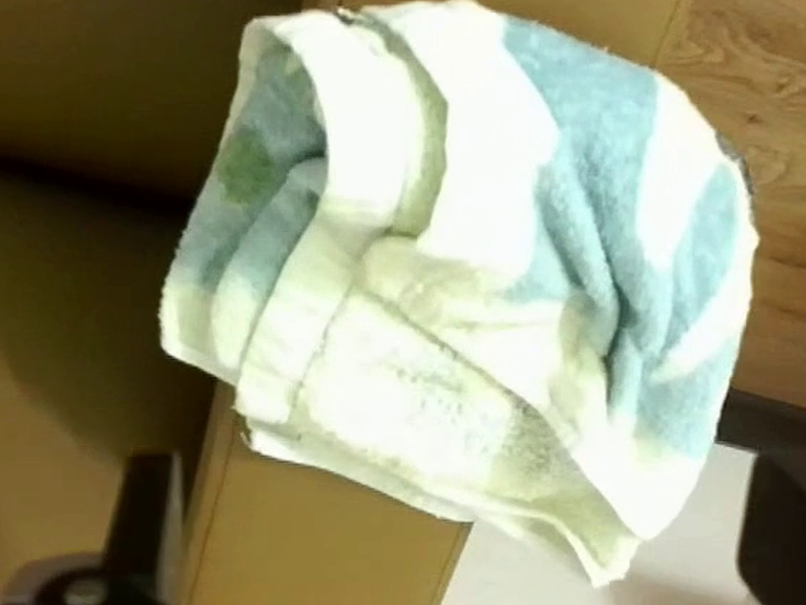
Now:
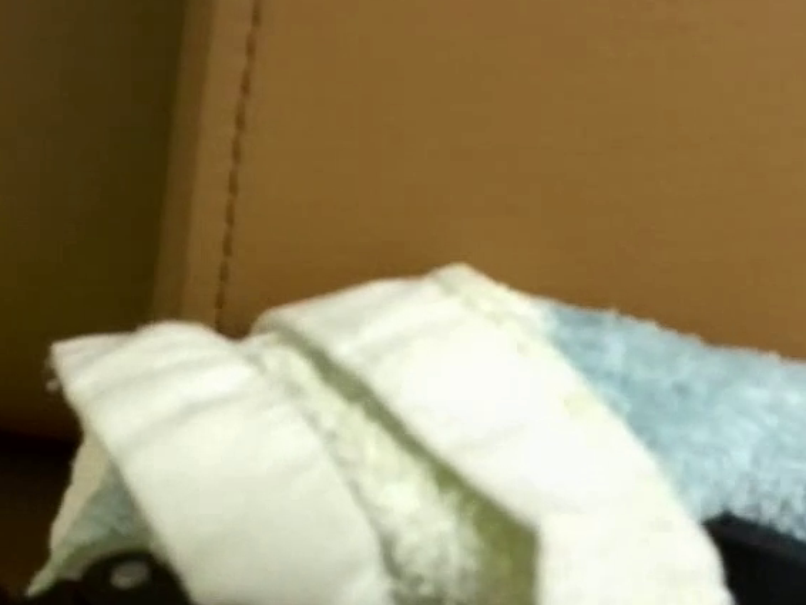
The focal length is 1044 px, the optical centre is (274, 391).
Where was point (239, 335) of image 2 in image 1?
[350, 17]
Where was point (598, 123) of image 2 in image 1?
out of view
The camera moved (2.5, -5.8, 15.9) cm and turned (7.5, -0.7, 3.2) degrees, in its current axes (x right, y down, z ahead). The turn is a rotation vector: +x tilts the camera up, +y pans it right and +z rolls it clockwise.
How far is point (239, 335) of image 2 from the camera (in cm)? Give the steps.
In image 1: (350, 17)
Lens distortion: small
With the camera's turn undone = (350, 17) rotated by (-7.5, 0.7, -3.2) degrees = (343, 161)
Disparity in y = 161 − 335 = -174 px
Pixels from centre = 161 − 391 = -230 px
Depth = (focal length × move down − pixels from centre × move ahead) / disparity = (1044 × (-5.8) − (-230) × 15.9) / (-174) = (-6055.2 − (-3657)) / (-174) = -2398.2 / (-174) = 13.8 cm
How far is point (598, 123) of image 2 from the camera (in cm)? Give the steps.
In image 1: out of view, so can't triangulate
Estimated depth ≈ 12.7 cm
